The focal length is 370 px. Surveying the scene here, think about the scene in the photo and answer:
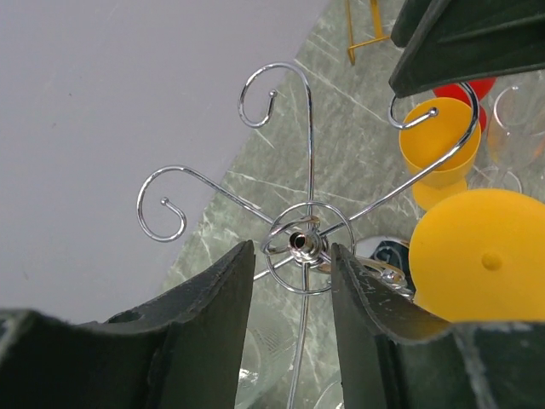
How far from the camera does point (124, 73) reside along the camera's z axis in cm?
46.6

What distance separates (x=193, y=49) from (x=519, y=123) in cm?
42.0

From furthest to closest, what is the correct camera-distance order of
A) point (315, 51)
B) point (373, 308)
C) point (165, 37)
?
point (315, 51) > point (165, 37) > point (373, 308)

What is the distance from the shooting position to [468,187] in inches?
19.30

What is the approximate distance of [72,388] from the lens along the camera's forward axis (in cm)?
4.2

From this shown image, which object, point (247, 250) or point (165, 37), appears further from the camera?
point (165, 37)

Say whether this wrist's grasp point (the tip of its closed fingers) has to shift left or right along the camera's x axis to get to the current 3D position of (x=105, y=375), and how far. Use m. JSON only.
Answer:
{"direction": "left", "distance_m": 0.029}

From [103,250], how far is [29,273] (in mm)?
92

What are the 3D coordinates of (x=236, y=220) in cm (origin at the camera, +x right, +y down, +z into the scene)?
(-5.9, 2.7, 62.9)

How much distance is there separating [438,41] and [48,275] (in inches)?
20.64

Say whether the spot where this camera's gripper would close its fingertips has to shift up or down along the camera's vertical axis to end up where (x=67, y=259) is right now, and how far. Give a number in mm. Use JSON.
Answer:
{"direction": "down", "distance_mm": 55}

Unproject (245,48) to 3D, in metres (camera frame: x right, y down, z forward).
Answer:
(-0.041, -0.248, 0.594)

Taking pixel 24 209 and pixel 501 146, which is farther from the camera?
pixel 24 209

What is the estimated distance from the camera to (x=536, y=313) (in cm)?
14.5

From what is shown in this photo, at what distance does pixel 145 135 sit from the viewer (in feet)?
1.717

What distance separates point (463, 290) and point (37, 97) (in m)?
0.443

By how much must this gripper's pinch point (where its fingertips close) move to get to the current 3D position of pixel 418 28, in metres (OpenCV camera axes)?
(0.062, -0.102, 0.020)

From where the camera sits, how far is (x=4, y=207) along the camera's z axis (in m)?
0.430

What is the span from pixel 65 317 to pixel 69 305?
0.061ft

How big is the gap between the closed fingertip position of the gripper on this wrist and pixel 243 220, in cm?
47.8

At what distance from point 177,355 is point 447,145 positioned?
0.451 meters

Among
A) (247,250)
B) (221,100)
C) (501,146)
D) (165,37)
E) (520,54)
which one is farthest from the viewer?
(221,100)

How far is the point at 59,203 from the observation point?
47.3 centimetres

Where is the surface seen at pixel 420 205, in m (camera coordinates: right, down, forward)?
(0.212, 0.002, 0.508)

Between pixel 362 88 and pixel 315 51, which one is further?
pixel 315 51

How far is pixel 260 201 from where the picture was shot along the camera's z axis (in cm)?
62.1

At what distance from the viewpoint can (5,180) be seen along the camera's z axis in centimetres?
41.9
